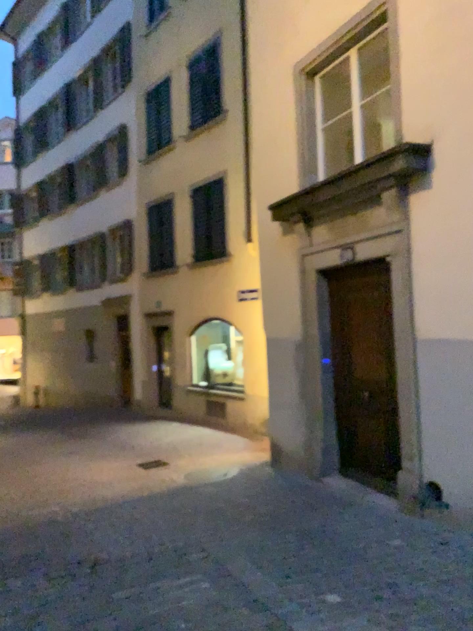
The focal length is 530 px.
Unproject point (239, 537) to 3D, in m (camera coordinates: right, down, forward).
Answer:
(0.03, 1.81, 4.20)

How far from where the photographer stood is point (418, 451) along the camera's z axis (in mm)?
4539

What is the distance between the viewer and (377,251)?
496cm

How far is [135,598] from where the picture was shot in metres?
3.26

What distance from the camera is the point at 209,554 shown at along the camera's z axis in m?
3.88

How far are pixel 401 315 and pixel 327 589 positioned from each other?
2.39m

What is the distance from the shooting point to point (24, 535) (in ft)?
15.0

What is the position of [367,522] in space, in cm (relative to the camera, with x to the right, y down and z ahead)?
(108, 175, 432)

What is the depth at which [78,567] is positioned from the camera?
3812 mm

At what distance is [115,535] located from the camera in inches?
175

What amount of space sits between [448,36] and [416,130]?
0.72 m

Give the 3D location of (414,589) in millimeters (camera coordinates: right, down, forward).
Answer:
(1063, 1671, 3150)

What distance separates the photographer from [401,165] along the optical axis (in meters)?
4.36

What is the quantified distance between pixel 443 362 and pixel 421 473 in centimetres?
101

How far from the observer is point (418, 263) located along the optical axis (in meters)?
4.45

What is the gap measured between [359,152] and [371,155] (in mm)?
121
